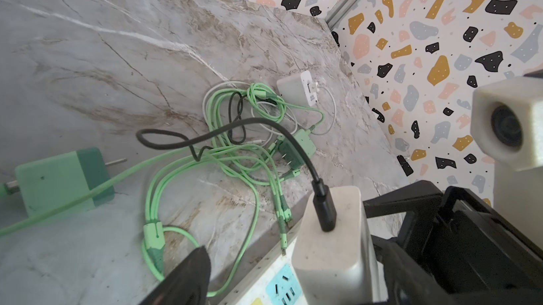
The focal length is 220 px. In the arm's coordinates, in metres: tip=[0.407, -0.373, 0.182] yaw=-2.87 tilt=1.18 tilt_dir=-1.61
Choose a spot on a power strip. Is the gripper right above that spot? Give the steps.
Power strip: pixel (279, 289)
Going straight down, the gripper lands at: (297, 256)
Offset right in the picture ≈ 0.080 m, ignoring height (the point only appears left of the landing spot because of the viewpoint)
Offset up in the picture ≈ -0.009 m
Picture right, in the arm's axes = (cos(yaw), sin(yaw)) = (cos(-2.87), sin(-2.87)) = (-0.963, -0.268)
Picture up, in the arm's axes = (-sin(yaw), cos(yaw)) = (0.268, -0.963)
Move = offset right × picture right + offset up × picture up = 0.080 × (-0.963, -0.268) + (-0.009) × (0.268, -0.963) = (-0.079, -0.013) m
Target = tip + move = (0.407, -0.373) + (-0.079, -0.013) = (0.328, -0.386) m
Length of the move = √((-0.079)² + (-0.013)²) = 0.080 m
Lined up (within 0.02 m)? 0.080 ≥ 0.02, so no
